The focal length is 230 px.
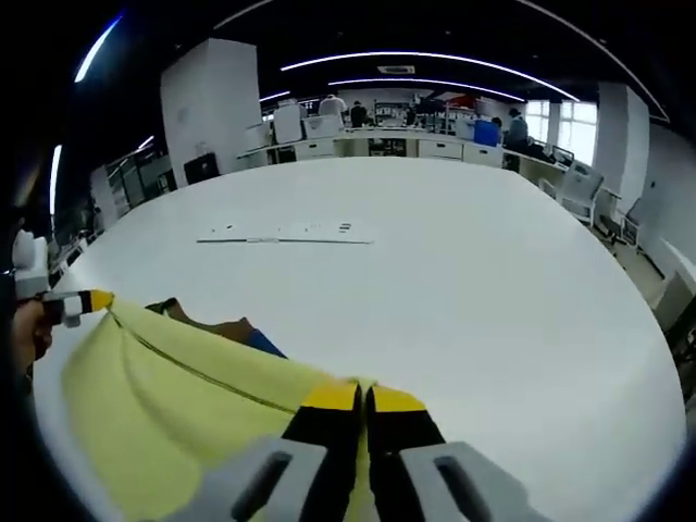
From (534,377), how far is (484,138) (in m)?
2.350

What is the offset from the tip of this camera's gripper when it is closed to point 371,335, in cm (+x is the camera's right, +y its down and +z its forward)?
(-0.3, -1.5, 3.0)

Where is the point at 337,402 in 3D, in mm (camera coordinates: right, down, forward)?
(-9, 54, 89)

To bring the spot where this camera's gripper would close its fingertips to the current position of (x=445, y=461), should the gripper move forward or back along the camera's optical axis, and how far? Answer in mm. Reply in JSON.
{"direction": "back", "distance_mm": 78}

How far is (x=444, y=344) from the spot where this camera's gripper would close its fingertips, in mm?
52

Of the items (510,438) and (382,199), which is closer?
(510,438)

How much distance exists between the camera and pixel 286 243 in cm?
27.3

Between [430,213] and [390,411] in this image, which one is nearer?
[390,411]

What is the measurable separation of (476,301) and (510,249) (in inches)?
4.69

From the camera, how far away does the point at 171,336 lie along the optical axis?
133mm

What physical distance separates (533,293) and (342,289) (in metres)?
0.185

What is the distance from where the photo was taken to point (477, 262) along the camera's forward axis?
219 mm

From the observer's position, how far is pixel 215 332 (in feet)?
0.522

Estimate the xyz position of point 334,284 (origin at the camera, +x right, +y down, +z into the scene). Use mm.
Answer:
(-23, 6, 205)

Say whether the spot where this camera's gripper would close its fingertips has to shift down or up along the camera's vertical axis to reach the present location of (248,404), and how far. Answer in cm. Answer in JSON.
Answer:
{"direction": "down", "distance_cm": 1.9}

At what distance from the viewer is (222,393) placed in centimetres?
11.2

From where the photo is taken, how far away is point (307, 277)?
8.47 inches

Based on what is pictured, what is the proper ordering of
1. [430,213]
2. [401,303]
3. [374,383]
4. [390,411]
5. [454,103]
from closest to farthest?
[390,411] < [374,383] < [401,303] < [430,213] < [454,103]

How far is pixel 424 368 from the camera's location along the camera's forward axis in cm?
13.4

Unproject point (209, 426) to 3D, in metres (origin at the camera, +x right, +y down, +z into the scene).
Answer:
(-0.086, 0.086, 0.090)

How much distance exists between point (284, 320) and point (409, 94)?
6488 mm

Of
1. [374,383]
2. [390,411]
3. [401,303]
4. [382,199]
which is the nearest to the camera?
[390,411]

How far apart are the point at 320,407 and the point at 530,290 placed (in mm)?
210

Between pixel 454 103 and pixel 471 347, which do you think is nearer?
pixel 471 347

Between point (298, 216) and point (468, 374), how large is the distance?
1.002 feet

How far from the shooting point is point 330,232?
283 mm

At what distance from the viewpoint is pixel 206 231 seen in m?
0.340
